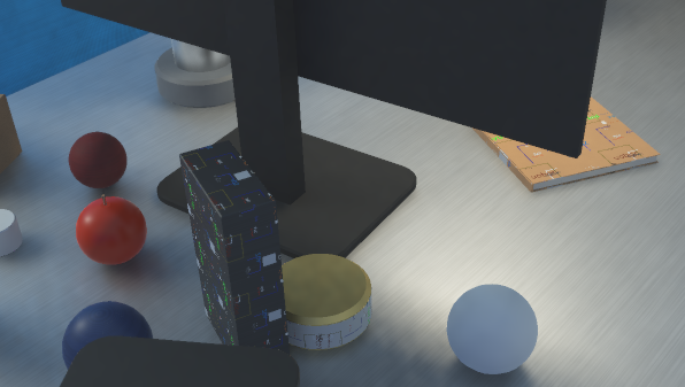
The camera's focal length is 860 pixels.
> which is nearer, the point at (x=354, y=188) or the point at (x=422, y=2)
The point at (x=422, y=2)
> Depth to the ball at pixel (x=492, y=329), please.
~60.6cm
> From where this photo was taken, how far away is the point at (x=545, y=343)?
~67.1cm
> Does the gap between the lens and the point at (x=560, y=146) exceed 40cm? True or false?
True
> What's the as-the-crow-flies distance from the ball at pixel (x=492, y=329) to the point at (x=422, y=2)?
~24.7cm
